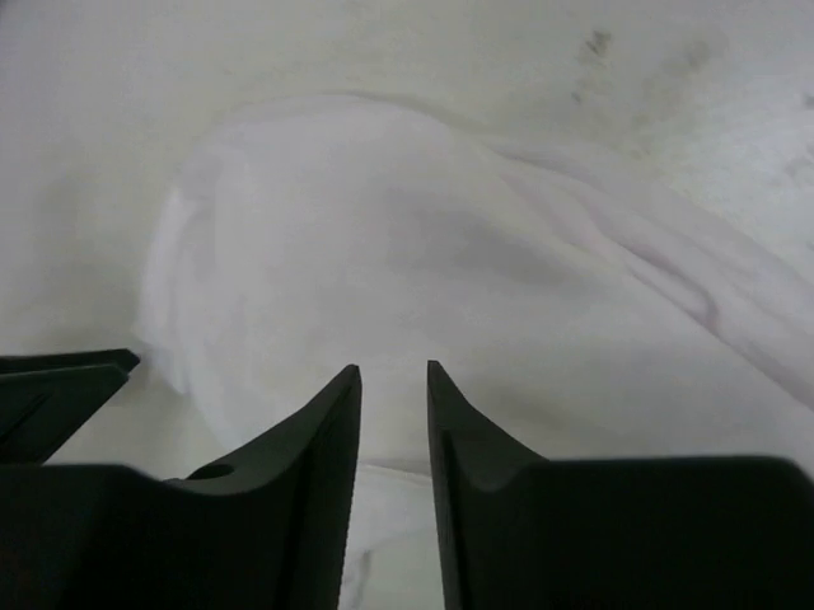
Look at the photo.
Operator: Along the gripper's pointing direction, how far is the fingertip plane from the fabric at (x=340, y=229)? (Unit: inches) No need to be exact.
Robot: 4 inches.
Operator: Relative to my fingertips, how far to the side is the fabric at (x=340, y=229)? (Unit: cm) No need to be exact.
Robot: 3 centimetres left.
